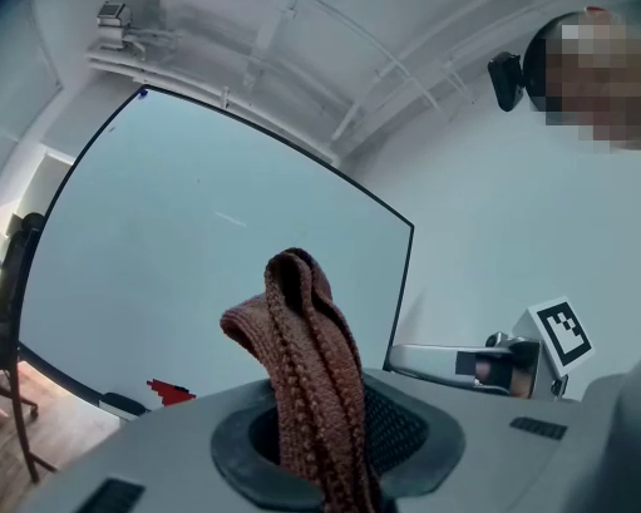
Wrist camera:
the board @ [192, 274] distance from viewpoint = 16 in.
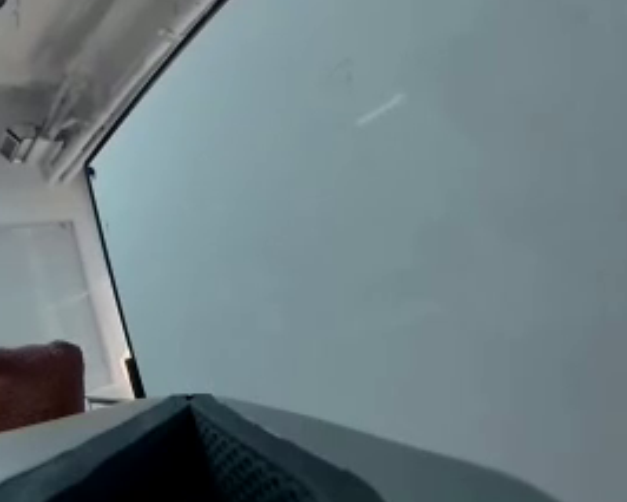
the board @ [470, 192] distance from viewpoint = 16 in.
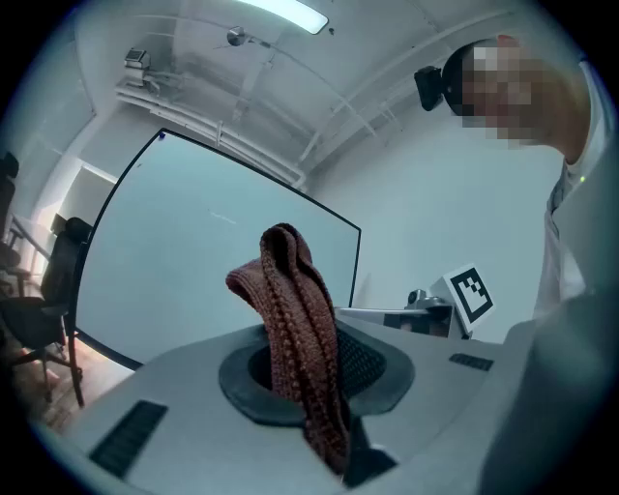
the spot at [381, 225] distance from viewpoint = 45 in.
